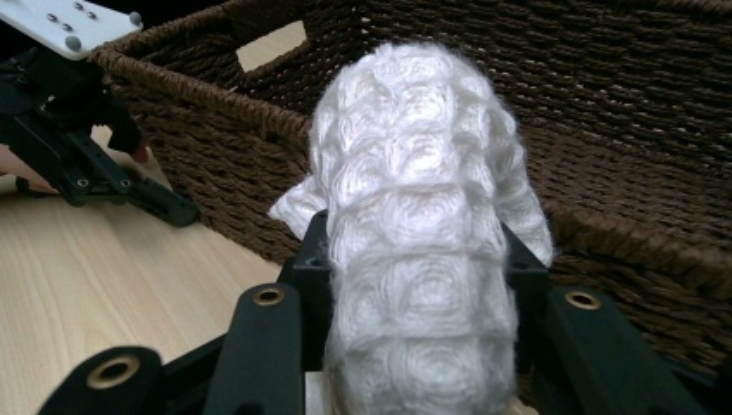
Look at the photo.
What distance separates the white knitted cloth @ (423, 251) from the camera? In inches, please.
2.5
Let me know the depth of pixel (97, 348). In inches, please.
8.0
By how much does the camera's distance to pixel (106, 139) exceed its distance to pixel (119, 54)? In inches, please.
6.5
